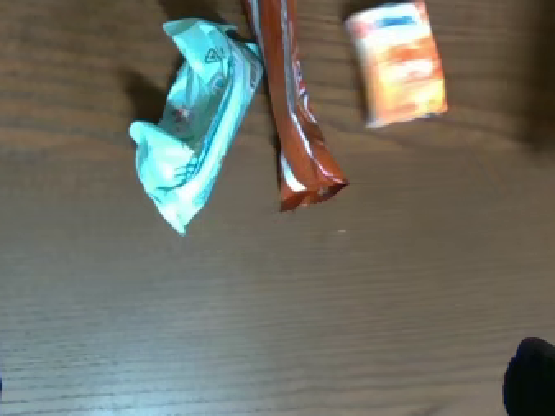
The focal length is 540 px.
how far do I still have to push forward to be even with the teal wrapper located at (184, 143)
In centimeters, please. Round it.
Looks like 19 centimeters.

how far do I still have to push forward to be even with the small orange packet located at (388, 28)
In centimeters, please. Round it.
Looks like 27 centimeters.

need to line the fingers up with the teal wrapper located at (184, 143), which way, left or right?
From what I can see, left.

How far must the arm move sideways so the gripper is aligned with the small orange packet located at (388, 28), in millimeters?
For the small orange packet located at (388, 28): 88 millimeters to the right.

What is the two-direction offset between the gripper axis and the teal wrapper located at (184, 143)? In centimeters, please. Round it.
In the gripper's own frame, pointing the fingers straight at the teal wrapper located at (184, 143) calls for a shift of 3 centimeters to the left and 4 centimeters down.

